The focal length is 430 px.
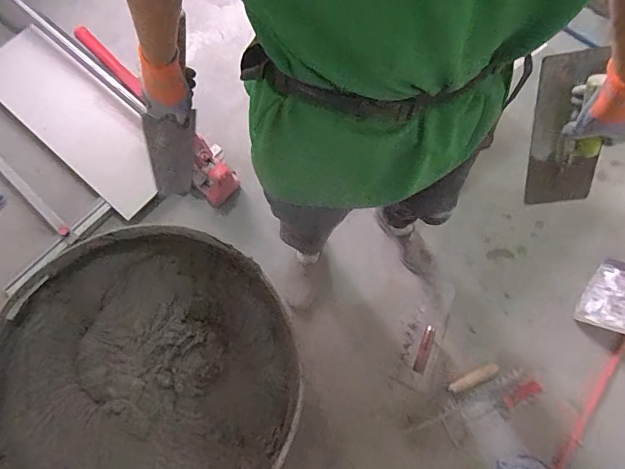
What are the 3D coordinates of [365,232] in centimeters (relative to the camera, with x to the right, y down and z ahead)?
(16.1, -0.9, 135.5)

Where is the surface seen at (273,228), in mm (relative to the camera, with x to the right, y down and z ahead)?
(-118, -22, 1313)

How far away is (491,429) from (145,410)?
85.8 centimetres

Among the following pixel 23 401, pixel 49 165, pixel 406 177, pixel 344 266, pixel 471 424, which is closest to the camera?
pixel 406 177

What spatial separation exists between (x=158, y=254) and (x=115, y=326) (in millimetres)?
161

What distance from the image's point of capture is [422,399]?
121.6 cm

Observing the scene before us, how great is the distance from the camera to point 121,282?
88.0 cm

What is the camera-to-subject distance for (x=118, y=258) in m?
0.88

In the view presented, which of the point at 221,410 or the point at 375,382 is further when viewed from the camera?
the point at 375,382

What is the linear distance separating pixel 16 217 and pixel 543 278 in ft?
5.31

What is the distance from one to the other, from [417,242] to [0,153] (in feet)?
4.52

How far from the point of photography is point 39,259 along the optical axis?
1.20 meters

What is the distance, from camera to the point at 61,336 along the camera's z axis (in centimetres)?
85.9

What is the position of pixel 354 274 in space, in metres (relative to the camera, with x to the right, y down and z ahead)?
(0.127, 0.119, 1.345)

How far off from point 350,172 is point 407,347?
2.864 ft

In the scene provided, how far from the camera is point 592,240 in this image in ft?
4.52

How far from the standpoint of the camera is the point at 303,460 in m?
1.18

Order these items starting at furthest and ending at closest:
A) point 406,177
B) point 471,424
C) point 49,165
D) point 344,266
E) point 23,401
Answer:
point 49,165, point 344,266, point 471,424, point 23,401, point 406,177

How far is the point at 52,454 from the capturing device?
789 mm

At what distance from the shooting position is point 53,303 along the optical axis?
2.802ft

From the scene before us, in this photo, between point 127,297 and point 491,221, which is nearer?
point 127,297

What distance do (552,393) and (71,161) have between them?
5.456 ft

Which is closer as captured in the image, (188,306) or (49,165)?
(188,306)
